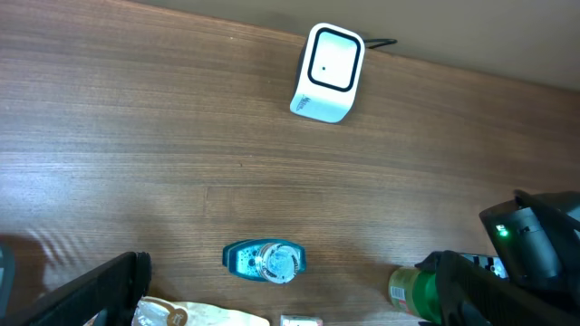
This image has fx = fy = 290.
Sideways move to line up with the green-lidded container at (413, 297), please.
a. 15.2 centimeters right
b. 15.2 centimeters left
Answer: a
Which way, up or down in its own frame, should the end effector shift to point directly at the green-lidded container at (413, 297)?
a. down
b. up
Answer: a
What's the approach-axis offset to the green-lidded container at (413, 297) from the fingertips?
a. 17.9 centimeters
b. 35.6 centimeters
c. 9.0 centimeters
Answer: a
